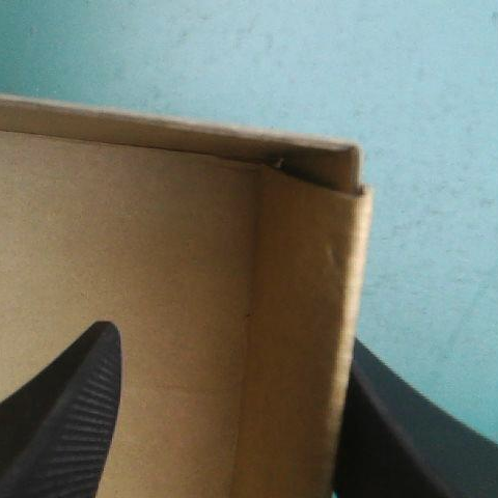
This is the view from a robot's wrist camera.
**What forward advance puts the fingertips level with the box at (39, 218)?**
2.6 in

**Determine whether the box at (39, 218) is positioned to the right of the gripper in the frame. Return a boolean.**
false

